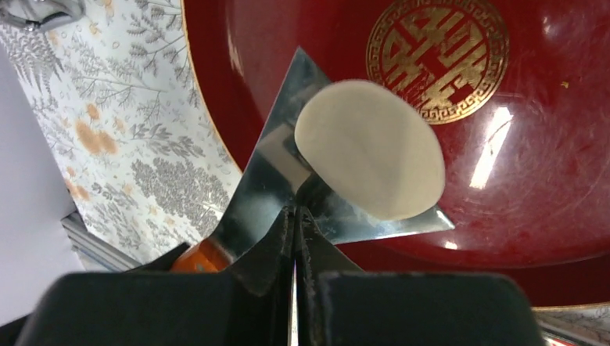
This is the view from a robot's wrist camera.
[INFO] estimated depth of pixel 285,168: 14 cm
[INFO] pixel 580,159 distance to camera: 17 cm
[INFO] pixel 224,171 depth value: 31 cm
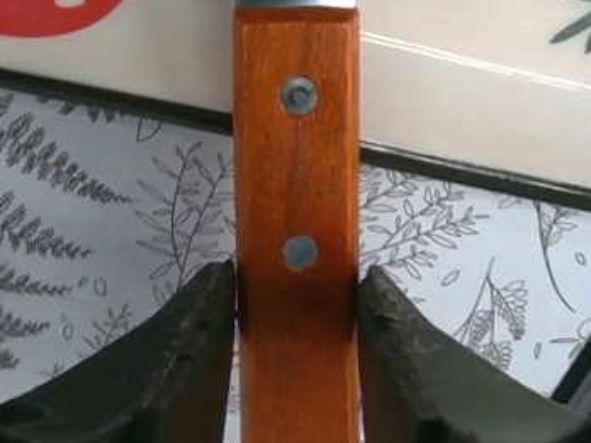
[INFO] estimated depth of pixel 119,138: 16 cm
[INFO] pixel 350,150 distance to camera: 13 cm
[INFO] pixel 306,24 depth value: 13 cm
